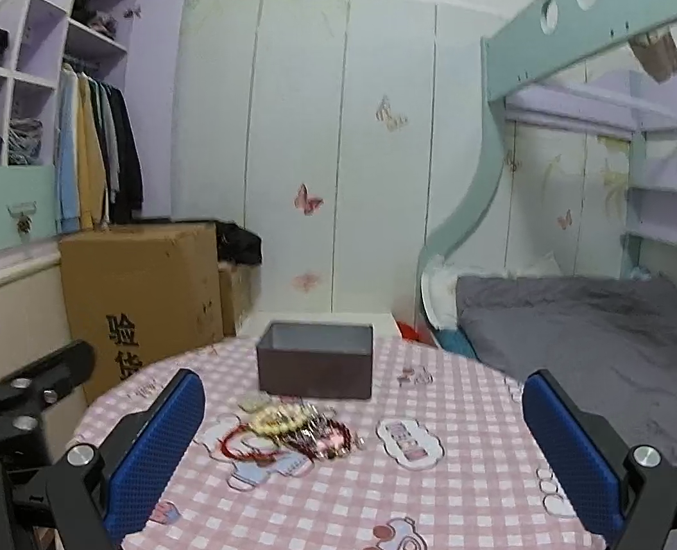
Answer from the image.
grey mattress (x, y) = (620,329)
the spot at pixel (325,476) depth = 1.1 ft
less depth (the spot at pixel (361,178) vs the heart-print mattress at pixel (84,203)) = not in this picture
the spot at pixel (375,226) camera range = 5.5 ft
